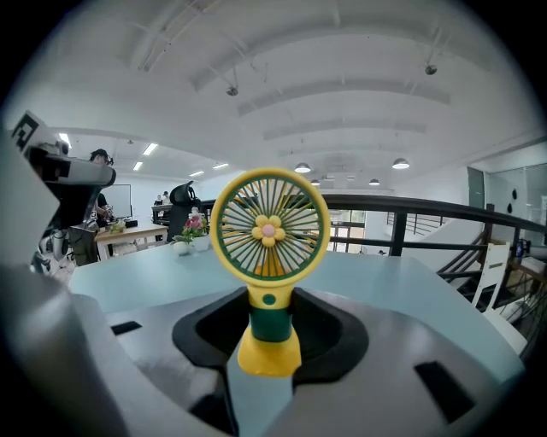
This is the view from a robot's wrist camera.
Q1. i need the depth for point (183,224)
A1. 86.4 centimetres

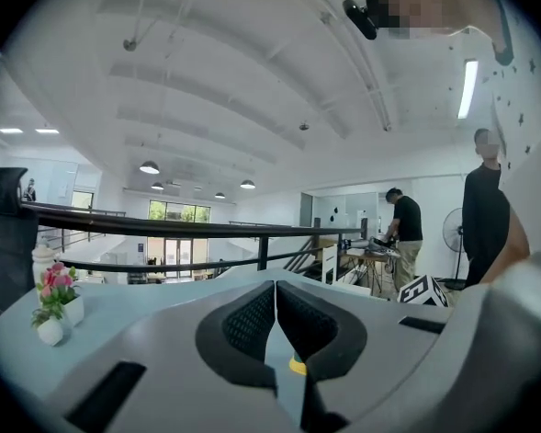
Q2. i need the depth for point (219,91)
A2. 229.6 centimetres

